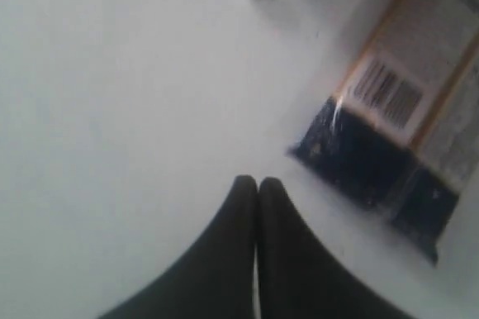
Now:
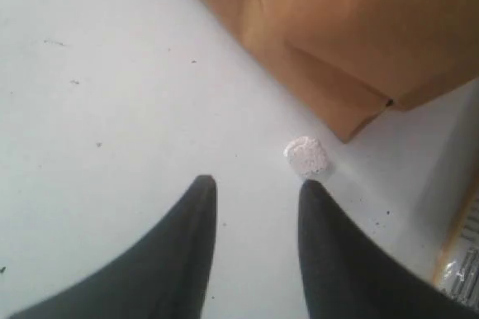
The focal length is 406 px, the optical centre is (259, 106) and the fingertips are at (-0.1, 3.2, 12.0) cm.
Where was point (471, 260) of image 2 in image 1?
[373, 69]
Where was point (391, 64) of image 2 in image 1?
out of view
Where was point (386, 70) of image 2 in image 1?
out of view
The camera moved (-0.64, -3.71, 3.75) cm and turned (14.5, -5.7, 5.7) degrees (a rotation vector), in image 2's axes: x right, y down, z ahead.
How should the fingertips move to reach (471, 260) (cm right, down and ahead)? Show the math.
Match in image 1: (373, 69)
Lens distortion: small
Corrected for the turn = (373, 69) rotated by (-14.5, 5.7, -5.7) degrees = (420, 159)
Disparity in y = 159 - 260 = -101 px
Pixels from centre = 159 - 106 = 53 px
Depth = (focal length * move down - pixels from centre * move ahead) / disparity = (406 * (-3.71) - 53 * 3.75) / (-101) = (-1506.26 - 198.75) / (-101) = -1705.01 / (-101) = 16.9 cm
Right of the camera: about 8.7 cm
Down from the camera: about 6.3 cm
Offset = (right, down, depth) - fingertips = (8.7, 6.3, 16.9) - (-0.1, 3.2, 12.0) = (8.8, 3.1, 4.9) cm
Between the fingers? no
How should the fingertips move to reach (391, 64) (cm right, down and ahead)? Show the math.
Match in image 1: out of view, so can't triangulate
Estimated depth: about 13.4 cm
Right of the camera = (x - centre x) * depth / focal length = (391 - 259) * 13.4 / 406 = 4.4 cm
Down from the camera = (y - centre y) * depth / focal length = (64 - 106) * 13.4 / 406 = -1.4 cm
Offset = (right, down, depth) - fingertips = (4.4, -1.4, 13.4) - (-0.1, 3.2, 12.0) = (4.5, -4.6, 1.4) cm
Between the fingers? no
